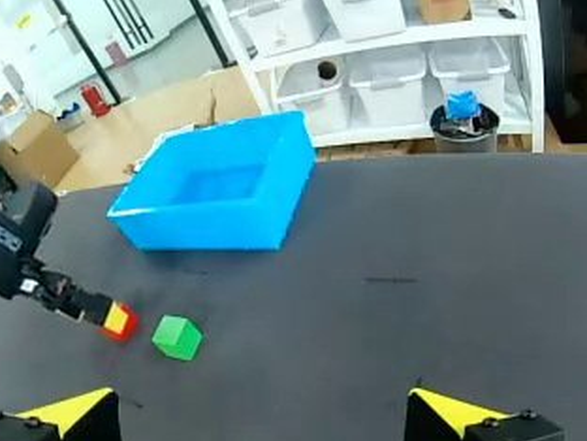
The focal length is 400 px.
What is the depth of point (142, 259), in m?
0.503
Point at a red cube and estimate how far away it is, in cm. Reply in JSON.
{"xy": [123, 319], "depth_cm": 39.1}
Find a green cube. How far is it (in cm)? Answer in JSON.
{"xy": [179, 340], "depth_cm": 34.8}
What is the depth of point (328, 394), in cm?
28.9
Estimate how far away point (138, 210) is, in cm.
44.1
